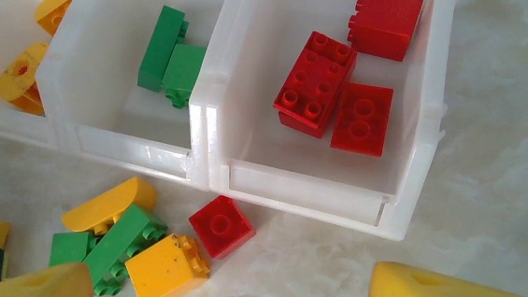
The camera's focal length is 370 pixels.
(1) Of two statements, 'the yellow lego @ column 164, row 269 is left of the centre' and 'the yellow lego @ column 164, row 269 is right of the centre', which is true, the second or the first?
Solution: The first.
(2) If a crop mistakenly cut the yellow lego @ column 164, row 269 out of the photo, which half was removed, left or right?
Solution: Left.
